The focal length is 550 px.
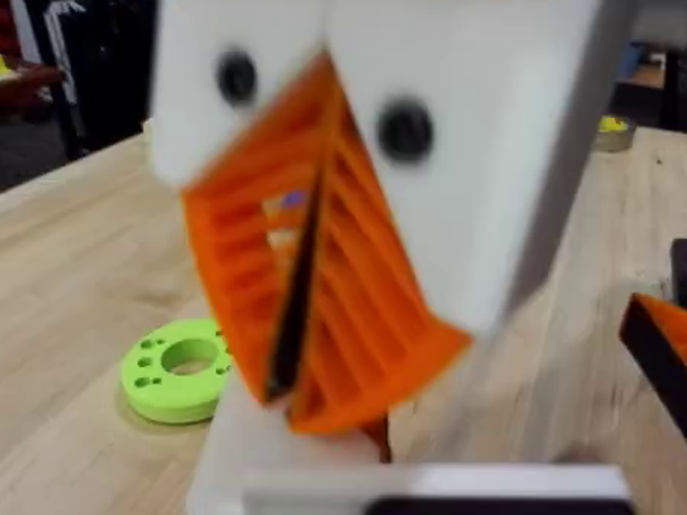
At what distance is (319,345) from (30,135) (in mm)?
3638

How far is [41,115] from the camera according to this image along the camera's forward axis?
3.556 metres

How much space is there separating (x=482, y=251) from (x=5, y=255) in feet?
1.788

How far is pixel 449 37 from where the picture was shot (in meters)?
0.095

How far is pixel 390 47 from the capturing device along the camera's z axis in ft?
0.337

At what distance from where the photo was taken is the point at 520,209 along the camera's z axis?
9.6cm

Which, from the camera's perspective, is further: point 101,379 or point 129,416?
point 101,379

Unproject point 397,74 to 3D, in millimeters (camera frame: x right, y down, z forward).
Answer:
(10, -34, 103)

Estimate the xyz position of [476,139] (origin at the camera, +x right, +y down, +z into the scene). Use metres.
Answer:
(0.024, -0.021, 0.097)

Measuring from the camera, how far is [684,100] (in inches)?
58.08

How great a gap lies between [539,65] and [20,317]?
0.467m

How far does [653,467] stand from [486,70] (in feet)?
1.071

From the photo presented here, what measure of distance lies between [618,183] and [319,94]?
2.158 feet

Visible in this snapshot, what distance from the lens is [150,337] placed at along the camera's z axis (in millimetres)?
398

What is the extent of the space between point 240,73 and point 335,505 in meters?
0.094

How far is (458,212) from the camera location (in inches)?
4.01

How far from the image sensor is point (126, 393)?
35.6 cm

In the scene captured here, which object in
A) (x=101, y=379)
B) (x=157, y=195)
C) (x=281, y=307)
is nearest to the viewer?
(x=281, y=307)

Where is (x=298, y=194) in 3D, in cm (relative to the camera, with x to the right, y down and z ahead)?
(-1.1, -1.6, 13.9)

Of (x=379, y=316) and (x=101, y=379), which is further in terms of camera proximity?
(x=101, y=379)

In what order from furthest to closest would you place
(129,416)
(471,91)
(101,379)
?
1. (101,379)
2. (129,416)
3. (471,91)

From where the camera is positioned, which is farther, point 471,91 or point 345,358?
point 345,358

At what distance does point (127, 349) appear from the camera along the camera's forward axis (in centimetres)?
41.7
